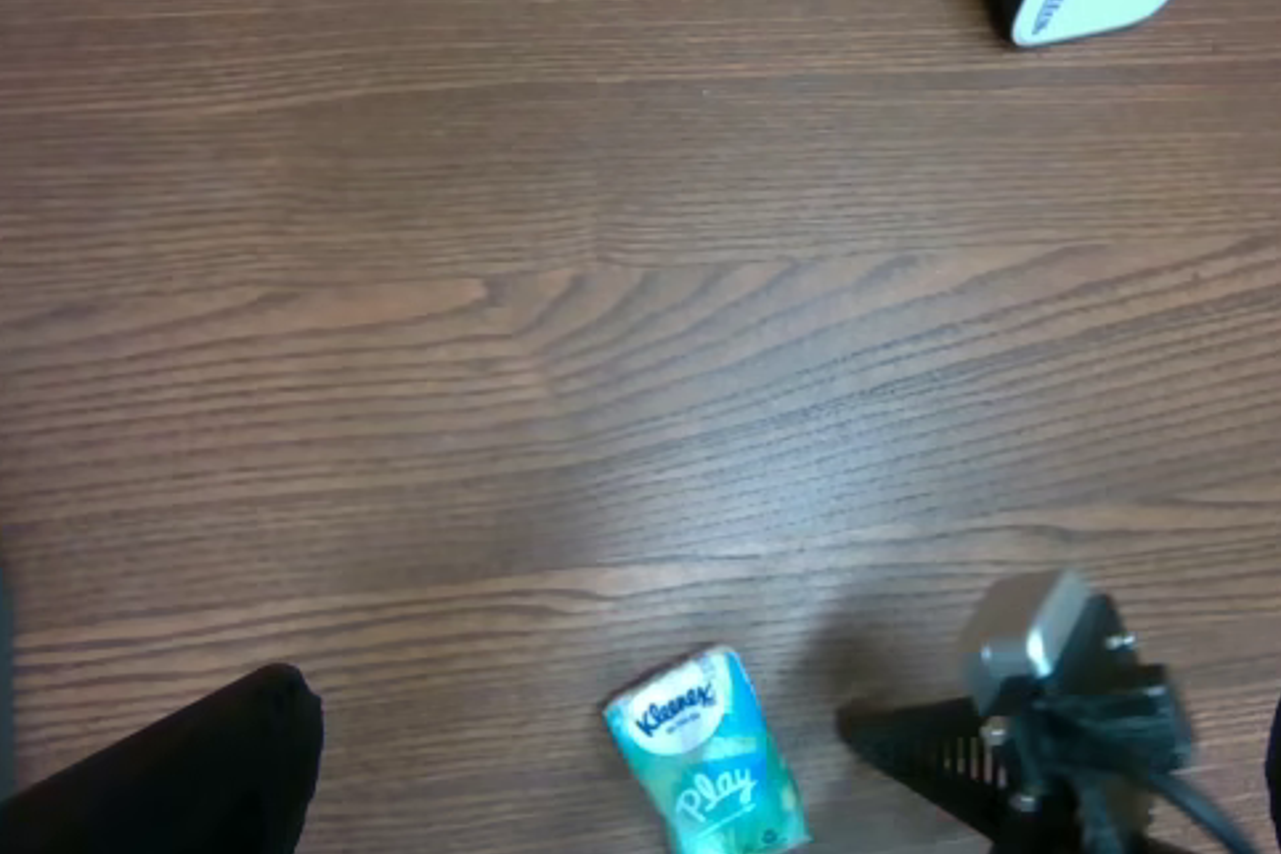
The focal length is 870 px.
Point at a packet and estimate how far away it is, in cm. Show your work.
Pixel: (688, 725)
Edge pixels: (649, 795), (770, 739)
Apparent size = √((770 − 649)² + (795 − 739)²) = 133 px
Actual size ≈ 4.6 cm
Depth = focal length × actual size ÷ apparent size = 870 × 4.6 ÷ 133 = 30.1 cm
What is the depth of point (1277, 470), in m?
0.392
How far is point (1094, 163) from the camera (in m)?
0.411
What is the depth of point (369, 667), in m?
0.320
